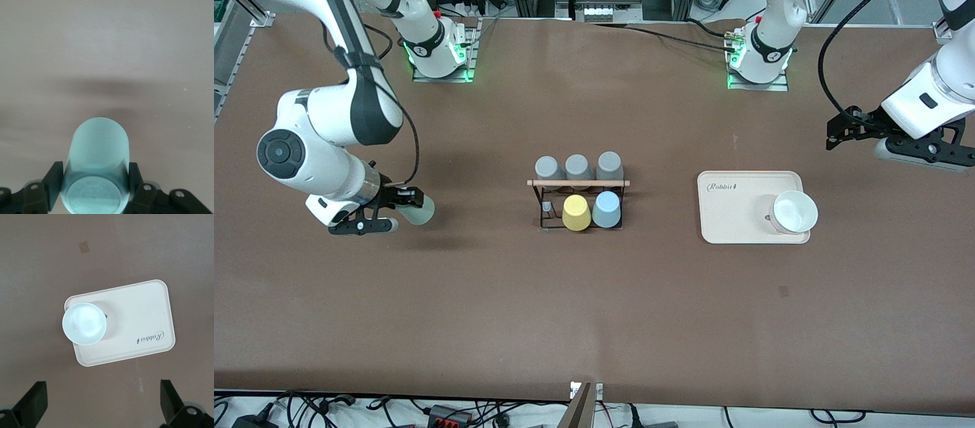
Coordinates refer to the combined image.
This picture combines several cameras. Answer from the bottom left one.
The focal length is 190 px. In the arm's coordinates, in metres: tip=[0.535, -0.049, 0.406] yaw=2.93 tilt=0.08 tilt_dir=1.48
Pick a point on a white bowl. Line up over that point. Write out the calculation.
White bowl: pixel (84, 323)
Going straight down, the gripper lands at: (111, 309)
Error right in the image ≈ -0.079 m
Error up in the image ≈ -0.037 m
Image right, in the arm's axes = (cos(yaw), sin(yaw)) = (cos(2.93), sin(2.93)) = (-0.978, 0.210)
Image up, in the arm's axes = (-sin(yaw), cos(yaw)) = (-0.210, -0.978)
Move = error right · image right + error up · image up = -0.079 · (-0.978, 0.210) + (-0.037) · (-0.210, -0.978) = (0.085, 0.020) m
Target = tip + move = (0.535, -0.049) + (0.085, 0.020) = (0.620, -0.029) m
Length of the move = √(0.085² + 0.020²) = 0.087 m
Lined up before moving (within 0.02 m)? 0.087 ≥ 0.02, so no
